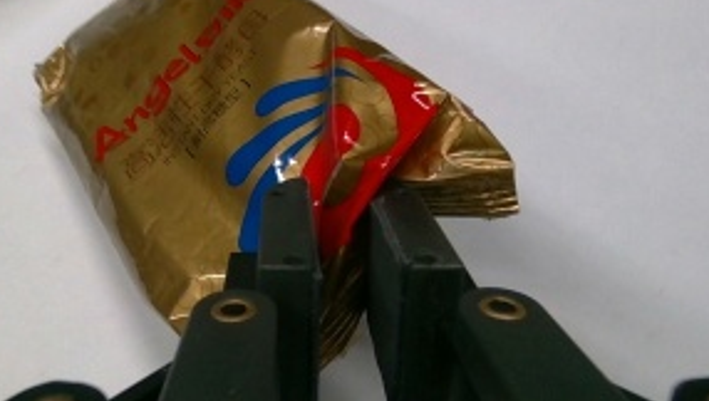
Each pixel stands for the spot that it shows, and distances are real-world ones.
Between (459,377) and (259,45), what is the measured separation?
3.69 inches

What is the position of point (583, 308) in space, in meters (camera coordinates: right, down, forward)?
(0.061, 0.029, 0.154)

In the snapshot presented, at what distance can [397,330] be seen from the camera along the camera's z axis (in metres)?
0.078

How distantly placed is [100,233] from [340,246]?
0.381ft

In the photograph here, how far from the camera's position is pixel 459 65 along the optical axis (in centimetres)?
20.9

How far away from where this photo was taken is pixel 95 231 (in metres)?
0.177

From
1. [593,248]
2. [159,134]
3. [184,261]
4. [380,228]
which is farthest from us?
[593,248]

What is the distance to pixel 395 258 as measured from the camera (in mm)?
79

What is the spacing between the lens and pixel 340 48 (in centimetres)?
11.7

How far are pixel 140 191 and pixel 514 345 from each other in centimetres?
10.0

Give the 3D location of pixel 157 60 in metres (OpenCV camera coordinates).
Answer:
(-0.060, -0.043, 0.157)

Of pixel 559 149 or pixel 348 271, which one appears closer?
pixel 348 271

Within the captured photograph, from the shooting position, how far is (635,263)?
0.160 metres

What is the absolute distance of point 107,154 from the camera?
148 millimetres

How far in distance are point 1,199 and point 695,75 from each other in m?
0.253

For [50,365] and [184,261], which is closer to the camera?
[184,261]

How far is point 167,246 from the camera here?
0.376ft

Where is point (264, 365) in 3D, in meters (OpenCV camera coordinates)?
(-0.010, 0.018, 0.059)

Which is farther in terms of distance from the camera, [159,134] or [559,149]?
[559,149]

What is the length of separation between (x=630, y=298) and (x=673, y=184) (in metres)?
0.043

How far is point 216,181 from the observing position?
119 millimetres

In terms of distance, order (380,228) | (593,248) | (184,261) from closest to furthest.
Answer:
(380,228) < (184,261) < (593,248)
